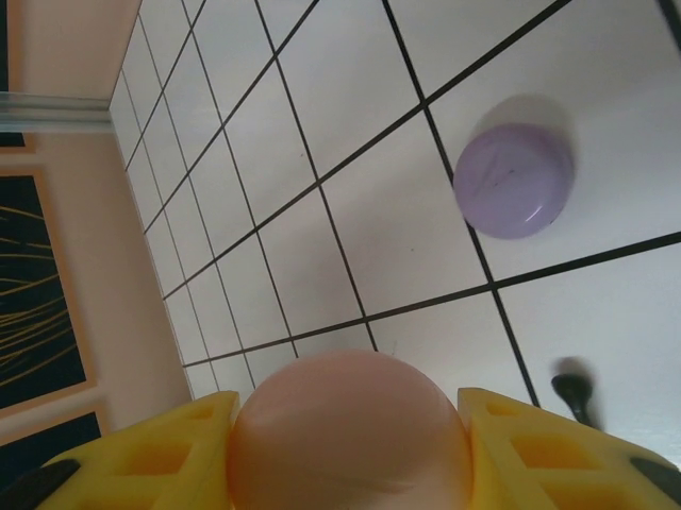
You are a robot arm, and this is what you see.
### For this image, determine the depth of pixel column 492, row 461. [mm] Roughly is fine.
66 mm

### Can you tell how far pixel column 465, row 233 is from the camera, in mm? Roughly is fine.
215 mm

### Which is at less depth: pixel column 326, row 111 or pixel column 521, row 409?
pixel column 521, row 409

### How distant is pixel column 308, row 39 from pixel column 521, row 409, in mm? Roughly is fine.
267 mm

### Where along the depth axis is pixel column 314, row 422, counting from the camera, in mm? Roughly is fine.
79 mm

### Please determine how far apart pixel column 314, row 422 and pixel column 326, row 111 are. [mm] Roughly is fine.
234 mm

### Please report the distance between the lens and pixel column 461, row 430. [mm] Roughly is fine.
81 mm

